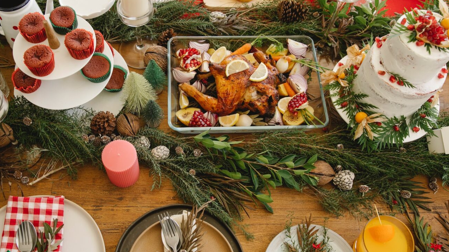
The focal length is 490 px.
How much is the width of the tiered cupcake stand located at (69, 78)? [cm]
=> 23.9 cm
Across, is the cake stand located at (346, 119) bigger than 10 cm?
=> yes
From where the camera stands, is the glass baking dish located at (232, 46) or the white layered cake closer?
=> the white layered cake
